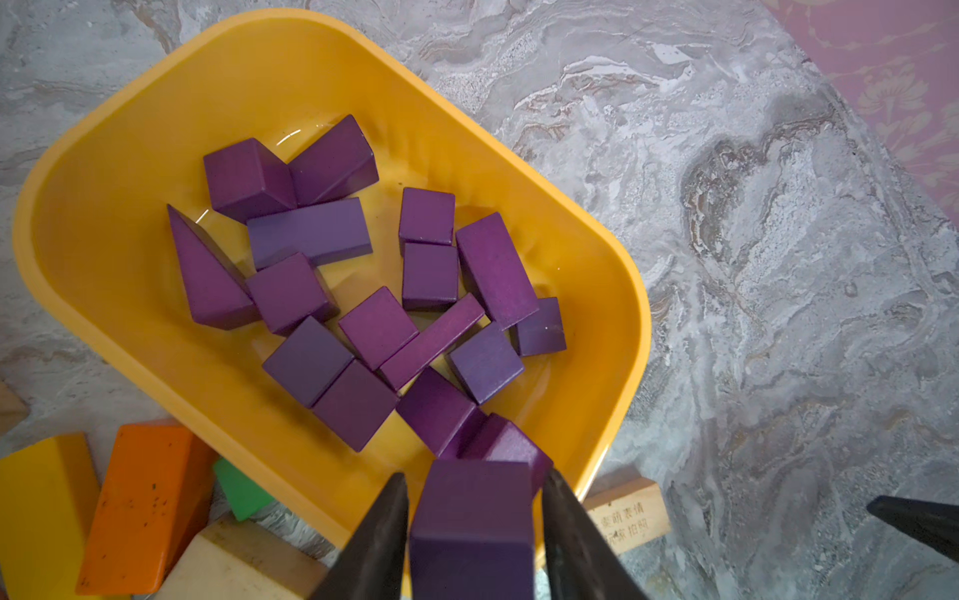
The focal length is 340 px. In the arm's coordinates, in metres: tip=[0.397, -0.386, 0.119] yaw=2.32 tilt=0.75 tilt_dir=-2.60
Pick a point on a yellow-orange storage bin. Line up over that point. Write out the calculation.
Yellow-orange storage bin: pixel (78, 155)
Spot straight below the gripper: (476, 484)
Error right in the picture ~ -0.153 m
Error up in the picture ~ 0.110 m
Picture right, in the arm's axes = (cos(yaw), sin(yaw)) = (cos(2.32), sin(2.32)) = (-0.681, 0.732)
Picture up, in the arm's axes = (-sin(yaw), cos(yaw)) = (-0.732, -0.681)
Move = error right * picture right + error up * picture up = -0.153 * (-0.681, 0.732) + 0.110 * (-0.732, -0.681) = (0.024, -0.187) m
Target = tip + move = (0.397, -0.386) + (0.024, -0.187) = (0.421, -0.573) m
Distance to move = sqrt(0.024**2 + (-0.187)**2) = 0.189 m
Lined up before the move (within 0.02 m)? 0.189 >= 0.02, so no
